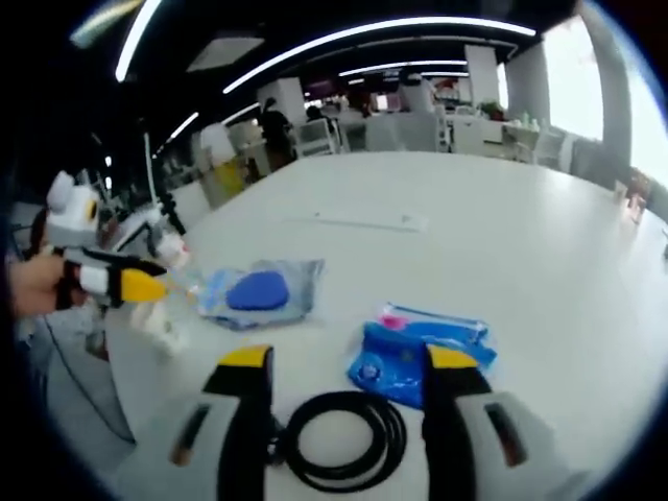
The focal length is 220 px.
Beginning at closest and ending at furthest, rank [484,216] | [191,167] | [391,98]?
[484,216], [391,98], [191,167]

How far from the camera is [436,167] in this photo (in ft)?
2.08

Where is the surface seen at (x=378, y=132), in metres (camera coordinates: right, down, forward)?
(0.217, -0.757, 1.206)

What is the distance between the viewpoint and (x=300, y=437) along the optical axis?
150 millimetres

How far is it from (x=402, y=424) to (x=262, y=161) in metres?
4.63

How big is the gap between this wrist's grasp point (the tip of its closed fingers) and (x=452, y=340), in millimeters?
105

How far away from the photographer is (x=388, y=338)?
0.620 feet

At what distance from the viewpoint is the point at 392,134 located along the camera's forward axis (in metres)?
1.16

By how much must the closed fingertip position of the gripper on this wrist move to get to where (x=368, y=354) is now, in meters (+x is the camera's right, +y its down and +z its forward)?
(0.014, 0.045, 0.072)

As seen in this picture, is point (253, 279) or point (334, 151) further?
point (334, 151)

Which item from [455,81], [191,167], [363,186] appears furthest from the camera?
[191,167]

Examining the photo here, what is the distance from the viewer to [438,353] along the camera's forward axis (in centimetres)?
9.3

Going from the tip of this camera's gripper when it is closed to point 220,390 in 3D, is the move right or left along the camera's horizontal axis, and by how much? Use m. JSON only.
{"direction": "left", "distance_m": 0.059}

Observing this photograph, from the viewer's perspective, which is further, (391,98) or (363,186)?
(391,98)

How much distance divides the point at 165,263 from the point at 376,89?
3312 millimetres

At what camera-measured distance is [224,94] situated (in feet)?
12.47

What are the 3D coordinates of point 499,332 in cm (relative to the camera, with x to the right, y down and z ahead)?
(17.7, 9.0, 19.1)

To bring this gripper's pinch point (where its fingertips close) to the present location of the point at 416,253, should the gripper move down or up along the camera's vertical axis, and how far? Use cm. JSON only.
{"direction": "up", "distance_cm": 5.5}

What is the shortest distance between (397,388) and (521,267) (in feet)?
0.84

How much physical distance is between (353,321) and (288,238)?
0.25 m

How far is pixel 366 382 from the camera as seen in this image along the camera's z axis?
0.18m

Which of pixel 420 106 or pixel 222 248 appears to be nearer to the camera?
pixel 222 248

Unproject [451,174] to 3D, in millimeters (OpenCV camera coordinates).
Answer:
(322, -234, 567)

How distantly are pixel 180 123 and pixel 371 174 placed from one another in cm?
573.7

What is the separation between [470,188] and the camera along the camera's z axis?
1.569 feet

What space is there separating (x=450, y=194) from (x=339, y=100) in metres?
3.36

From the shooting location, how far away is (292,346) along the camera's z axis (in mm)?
240
